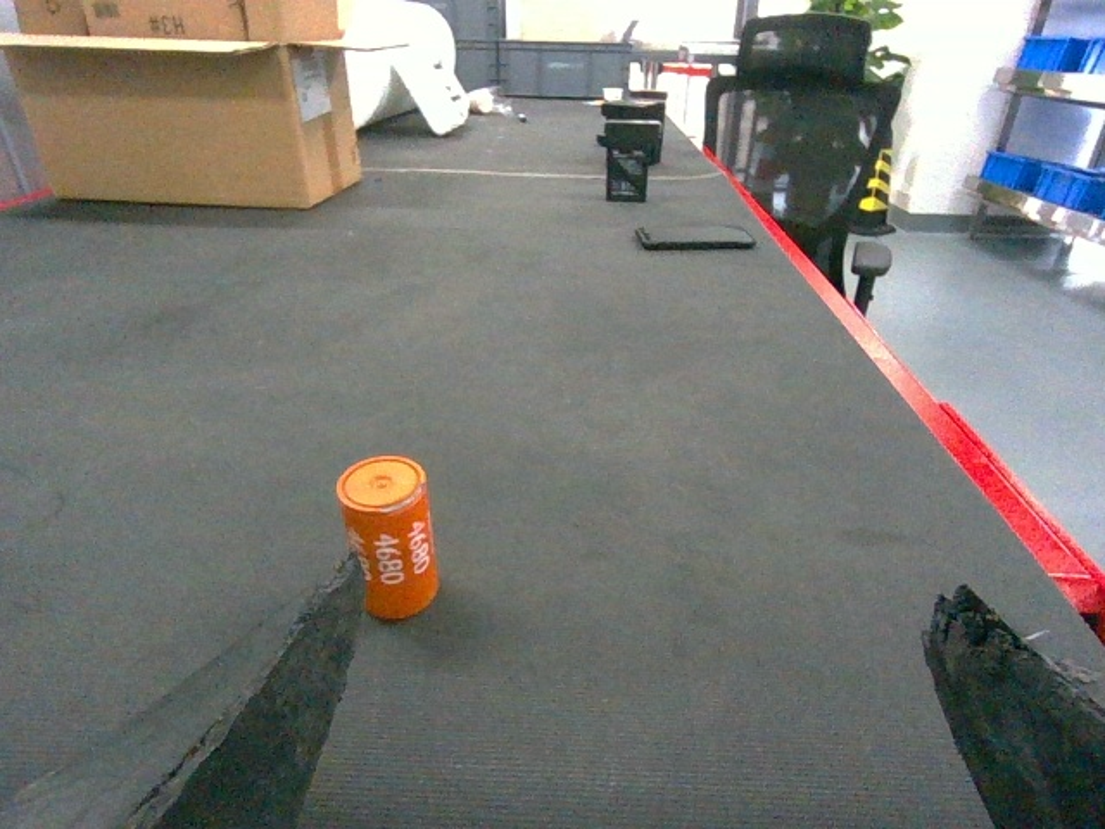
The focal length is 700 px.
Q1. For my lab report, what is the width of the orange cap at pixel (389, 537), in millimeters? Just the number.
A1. 41

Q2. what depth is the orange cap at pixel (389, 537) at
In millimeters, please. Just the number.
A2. 351

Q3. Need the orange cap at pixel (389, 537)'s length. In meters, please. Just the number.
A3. 0.091

